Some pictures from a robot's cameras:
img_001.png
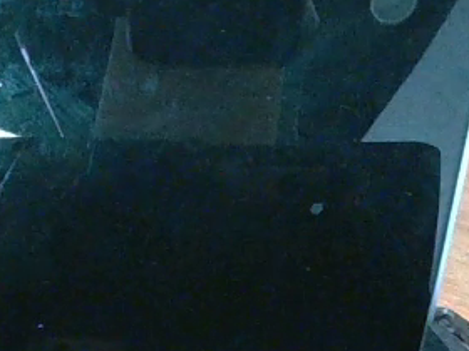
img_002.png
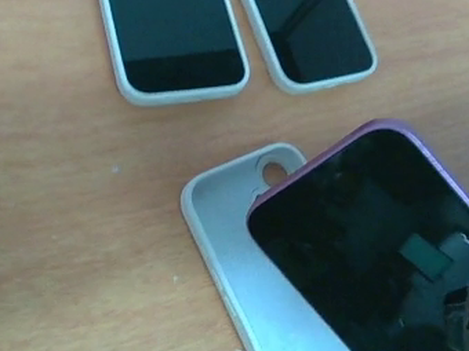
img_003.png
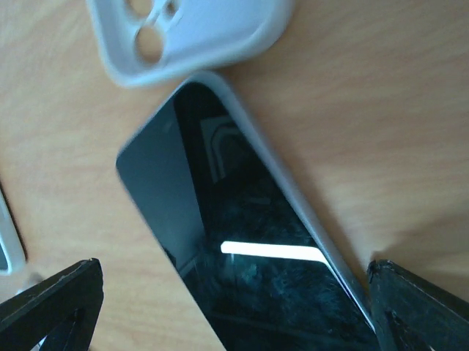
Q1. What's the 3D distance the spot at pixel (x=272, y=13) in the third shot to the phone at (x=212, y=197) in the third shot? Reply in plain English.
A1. 6.8 cm or so.

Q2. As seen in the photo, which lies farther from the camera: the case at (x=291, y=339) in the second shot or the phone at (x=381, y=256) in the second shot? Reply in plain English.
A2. The case.

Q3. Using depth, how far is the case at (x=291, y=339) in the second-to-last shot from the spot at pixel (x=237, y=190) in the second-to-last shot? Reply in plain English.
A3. Best guess: 7.9 cm.

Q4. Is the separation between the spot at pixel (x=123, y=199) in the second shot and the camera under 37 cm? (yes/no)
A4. Yes.

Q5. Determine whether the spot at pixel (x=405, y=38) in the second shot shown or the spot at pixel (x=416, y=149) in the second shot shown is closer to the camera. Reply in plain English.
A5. Looks like the spot at pixel (x=416, y=149) in the second shot shown.

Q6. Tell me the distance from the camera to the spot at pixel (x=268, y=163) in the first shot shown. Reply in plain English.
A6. Its depth is about 8.5 cm.

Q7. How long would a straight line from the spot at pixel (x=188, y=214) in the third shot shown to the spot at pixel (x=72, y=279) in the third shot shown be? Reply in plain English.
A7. My estimate is 5.5 cm.

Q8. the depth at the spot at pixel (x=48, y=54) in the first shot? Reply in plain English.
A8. Estimated at 7.8 cm.

